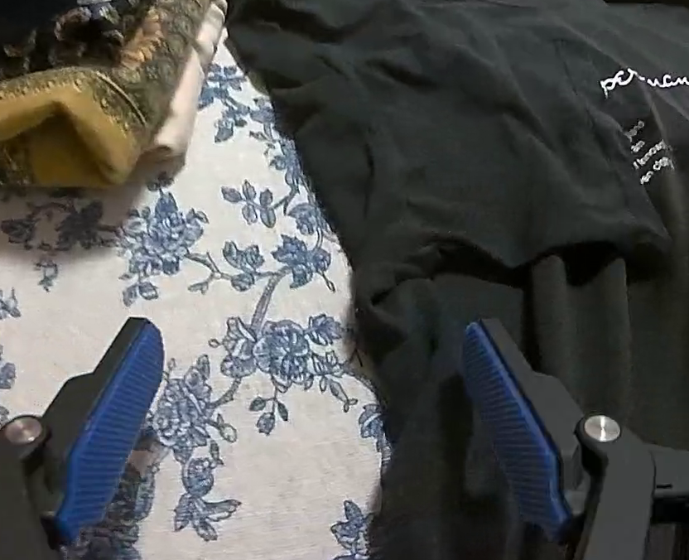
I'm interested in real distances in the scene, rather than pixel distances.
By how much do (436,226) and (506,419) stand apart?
0.307ft

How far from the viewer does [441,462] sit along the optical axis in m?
0.123

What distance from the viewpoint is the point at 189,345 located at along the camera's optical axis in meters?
0.147

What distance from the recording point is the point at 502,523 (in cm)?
11.1

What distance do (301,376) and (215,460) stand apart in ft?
0.116

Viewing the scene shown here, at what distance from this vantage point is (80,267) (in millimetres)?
158

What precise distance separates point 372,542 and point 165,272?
0.107 metres

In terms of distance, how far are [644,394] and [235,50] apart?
248 mm

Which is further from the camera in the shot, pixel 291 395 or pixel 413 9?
pixel 413 9

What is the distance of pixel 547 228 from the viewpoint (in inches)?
6.39

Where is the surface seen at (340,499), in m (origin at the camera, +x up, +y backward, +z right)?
(-0.059, -0.127, 0.000)

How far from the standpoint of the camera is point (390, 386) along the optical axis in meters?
0.142

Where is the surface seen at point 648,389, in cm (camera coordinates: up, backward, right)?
(-4.0, -14.3, 9.9)

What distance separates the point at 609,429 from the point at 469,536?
5.8 centimetres

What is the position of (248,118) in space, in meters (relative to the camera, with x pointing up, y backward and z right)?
(0.072, -0.217, -0.043)

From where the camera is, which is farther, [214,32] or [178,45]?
[214,32]

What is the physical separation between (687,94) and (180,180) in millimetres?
314

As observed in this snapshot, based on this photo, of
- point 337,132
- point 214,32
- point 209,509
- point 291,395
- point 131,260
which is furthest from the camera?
point 214,32

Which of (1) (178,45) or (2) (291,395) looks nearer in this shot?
(2) (291,395)

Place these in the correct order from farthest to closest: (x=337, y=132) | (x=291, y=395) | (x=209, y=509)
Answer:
(x=337, y=132)
(x=291, y=395)
(x=209, y=509)

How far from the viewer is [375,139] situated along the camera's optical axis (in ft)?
0.633

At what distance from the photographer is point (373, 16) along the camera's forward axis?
0.250m

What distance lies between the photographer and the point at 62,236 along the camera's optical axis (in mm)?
165
